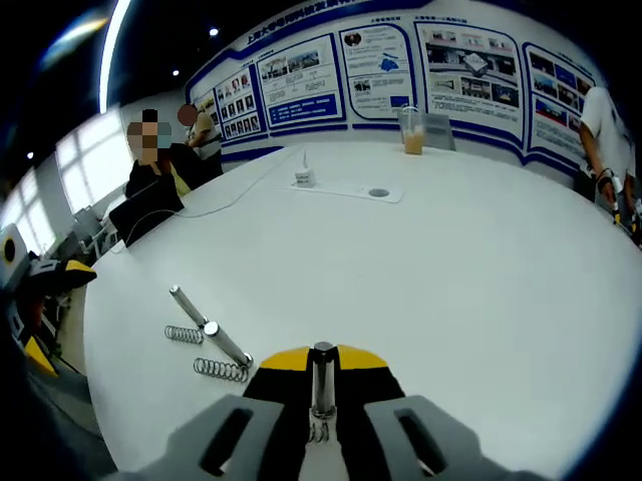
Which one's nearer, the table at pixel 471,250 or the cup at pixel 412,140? the table
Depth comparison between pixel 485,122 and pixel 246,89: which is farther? pixel 246,89
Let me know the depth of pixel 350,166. 56.7 cm
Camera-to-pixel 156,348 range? 16.5 cm
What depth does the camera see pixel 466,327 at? 15.2 cm
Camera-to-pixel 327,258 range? 26.0 cm
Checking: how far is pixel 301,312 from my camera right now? 19.8 cm
